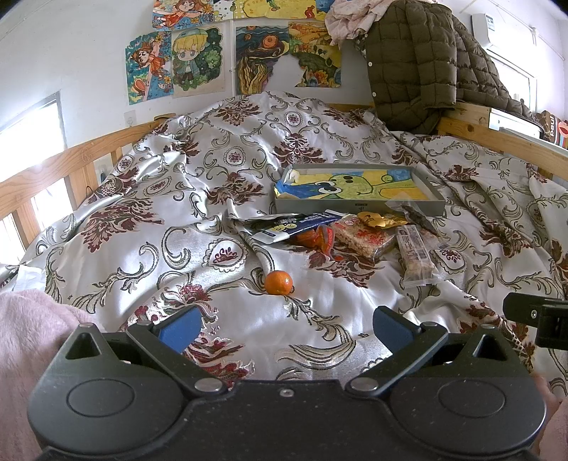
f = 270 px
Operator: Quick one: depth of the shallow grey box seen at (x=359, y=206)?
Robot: 48.5 centimetres
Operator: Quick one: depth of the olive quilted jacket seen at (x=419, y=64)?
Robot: 70.7 centimetres
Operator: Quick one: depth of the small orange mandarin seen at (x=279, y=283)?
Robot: 30.9 centimetres
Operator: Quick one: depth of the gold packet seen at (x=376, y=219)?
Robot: 41.6 centimetres
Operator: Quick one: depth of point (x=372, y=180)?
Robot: 65.2 centimetres
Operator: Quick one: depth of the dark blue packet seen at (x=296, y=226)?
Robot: 40.2 centimetres
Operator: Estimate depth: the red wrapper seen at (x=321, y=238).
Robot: 38.5 centimetres
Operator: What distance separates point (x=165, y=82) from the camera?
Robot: 100.7 centimetres
